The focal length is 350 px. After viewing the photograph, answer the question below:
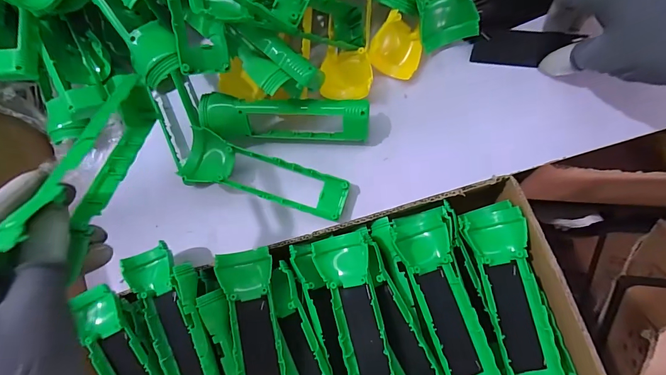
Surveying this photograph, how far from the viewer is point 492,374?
0.289 m

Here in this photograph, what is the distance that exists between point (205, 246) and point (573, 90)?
1.285 ft

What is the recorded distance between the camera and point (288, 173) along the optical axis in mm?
365

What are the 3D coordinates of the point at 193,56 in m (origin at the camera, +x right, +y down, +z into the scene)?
(-0.121, -0.113, 0.302)

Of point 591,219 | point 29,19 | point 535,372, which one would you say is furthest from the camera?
point 591,219

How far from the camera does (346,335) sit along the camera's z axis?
314 mm

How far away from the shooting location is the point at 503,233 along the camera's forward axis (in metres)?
0.323

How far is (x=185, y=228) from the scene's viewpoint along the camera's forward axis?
1.234 feet

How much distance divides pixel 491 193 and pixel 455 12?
18.0cm

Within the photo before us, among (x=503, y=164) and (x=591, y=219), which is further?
(x=591, y=219)

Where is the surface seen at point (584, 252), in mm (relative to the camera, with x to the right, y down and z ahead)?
(401, 105, 571)

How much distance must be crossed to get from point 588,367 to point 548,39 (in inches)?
11.03

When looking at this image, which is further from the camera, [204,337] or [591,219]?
[591,219]

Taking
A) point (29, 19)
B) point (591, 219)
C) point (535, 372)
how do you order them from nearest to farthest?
point (535, 372) → point (29, 19) → point (591, 219)

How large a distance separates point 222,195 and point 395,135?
19.2 centimetres

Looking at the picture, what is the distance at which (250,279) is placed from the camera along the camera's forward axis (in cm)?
32.5

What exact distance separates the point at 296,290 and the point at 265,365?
0.083 metres

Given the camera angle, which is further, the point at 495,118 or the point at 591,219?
the point at 591,219

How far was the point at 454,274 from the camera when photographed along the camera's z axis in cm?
31.2

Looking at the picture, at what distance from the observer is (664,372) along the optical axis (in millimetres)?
431

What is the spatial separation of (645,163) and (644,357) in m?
0.257

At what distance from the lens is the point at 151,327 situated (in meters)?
0.323

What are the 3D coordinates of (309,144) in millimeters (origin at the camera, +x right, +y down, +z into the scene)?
(-26, -44, 363)
